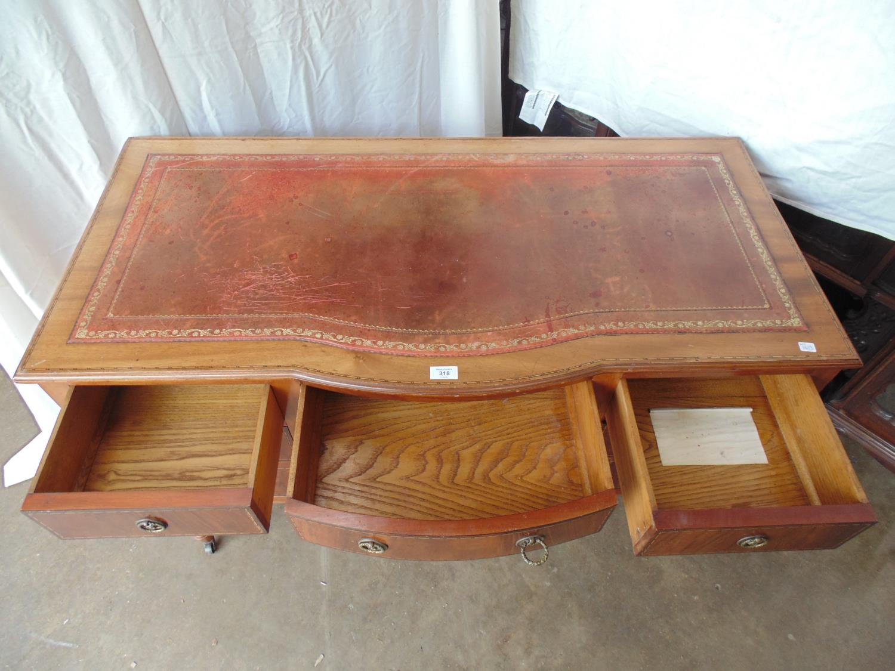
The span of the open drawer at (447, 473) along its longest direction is forty-six centimetres.
